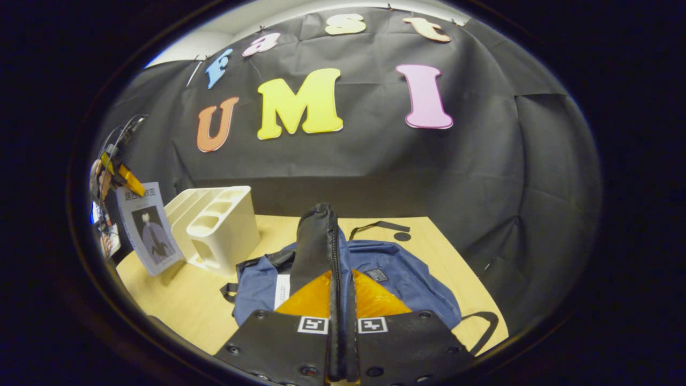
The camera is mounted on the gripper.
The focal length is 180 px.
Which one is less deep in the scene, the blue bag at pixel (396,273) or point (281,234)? The blue bag at pixel (396,273)
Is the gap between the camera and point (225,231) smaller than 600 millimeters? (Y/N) Y
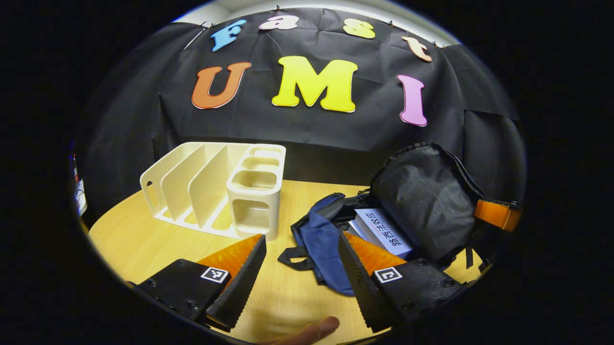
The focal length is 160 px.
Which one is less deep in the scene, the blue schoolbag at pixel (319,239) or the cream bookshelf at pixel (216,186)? The blue schoolbag
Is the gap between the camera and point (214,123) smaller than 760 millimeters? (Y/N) Y
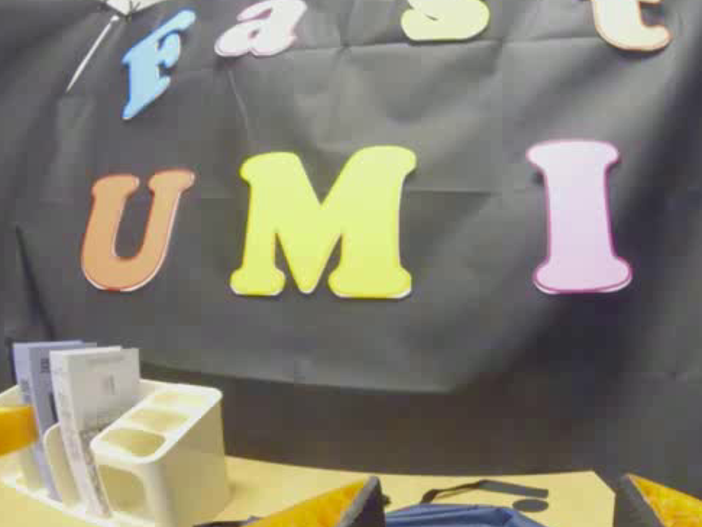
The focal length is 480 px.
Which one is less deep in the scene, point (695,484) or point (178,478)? Point (178,478)
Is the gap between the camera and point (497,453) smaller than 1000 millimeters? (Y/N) Y
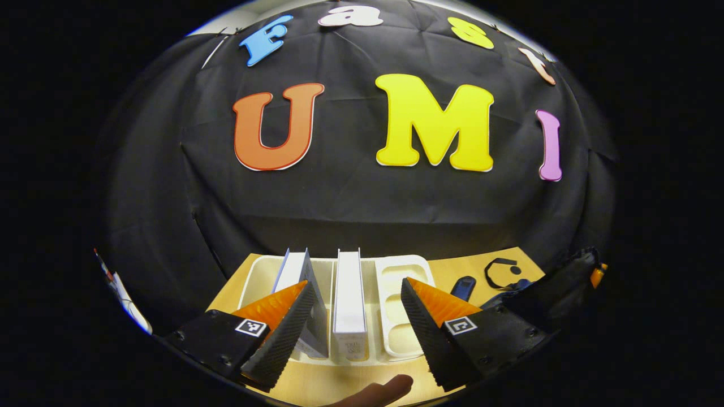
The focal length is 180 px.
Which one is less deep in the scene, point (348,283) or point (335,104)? Point (348,283)
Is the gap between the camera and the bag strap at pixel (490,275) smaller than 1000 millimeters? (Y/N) Y
